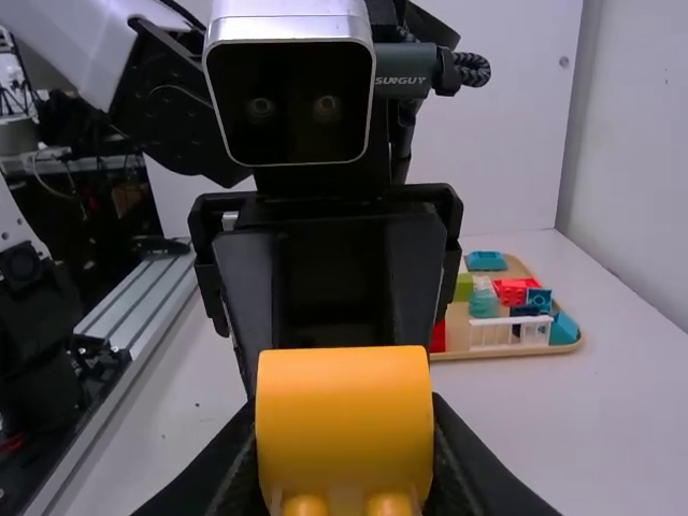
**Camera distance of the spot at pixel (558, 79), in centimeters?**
~71.6cm

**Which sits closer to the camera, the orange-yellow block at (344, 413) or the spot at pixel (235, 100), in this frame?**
the orange-yellow block at (344, 413)

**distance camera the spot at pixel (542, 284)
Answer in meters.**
~0.642m

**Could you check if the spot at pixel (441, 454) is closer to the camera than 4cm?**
no

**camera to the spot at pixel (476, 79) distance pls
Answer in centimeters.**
~12.6cm

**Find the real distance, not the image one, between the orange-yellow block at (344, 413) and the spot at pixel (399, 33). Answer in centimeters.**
~9.6cm

